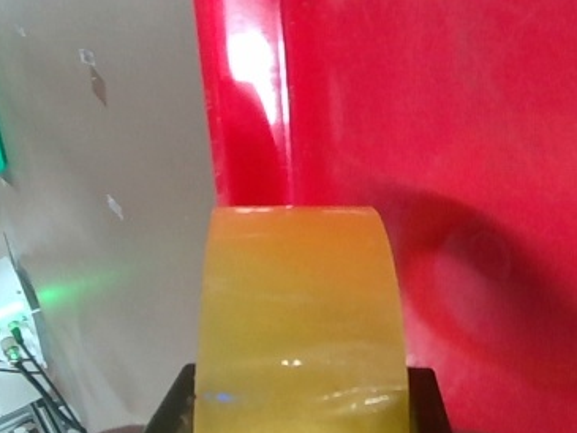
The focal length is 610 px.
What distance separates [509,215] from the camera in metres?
0.182

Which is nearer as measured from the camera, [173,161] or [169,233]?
[173,161]

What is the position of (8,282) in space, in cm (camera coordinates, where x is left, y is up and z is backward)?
(50.9, -11.8, -118.6)

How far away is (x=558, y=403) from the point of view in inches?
7.45

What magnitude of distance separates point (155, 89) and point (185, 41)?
63 millimetres

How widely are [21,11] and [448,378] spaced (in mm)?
572

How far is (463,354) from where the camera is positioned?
0.220 m

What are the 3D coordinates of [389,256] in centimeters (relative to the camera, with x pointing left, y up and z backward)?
(-2.6, -1.0, -15.4)

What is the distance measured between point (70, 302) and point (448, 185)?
768mm

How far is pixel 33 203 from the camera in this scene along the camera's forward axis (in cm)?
88.0

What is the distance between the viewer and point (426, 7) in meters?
0.184

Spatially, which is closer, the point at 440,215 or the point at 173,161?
the point at 440,215

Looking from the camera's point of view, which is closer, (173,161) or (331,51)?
(331,51)

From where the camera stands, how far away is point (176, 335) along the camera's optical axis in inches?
20.30

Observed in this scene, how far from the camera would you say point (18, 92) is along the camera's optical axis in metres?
0.750

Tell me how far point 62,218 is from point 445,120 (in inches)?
25.54

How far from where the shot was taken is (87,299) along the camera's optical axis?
0.774 meters

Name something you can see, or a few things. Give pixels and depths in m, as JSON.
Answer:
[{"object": "tape", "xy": [299, 383], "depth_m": 0.138}, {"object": "red tray", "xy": [555, 112], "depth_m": 0.158}]
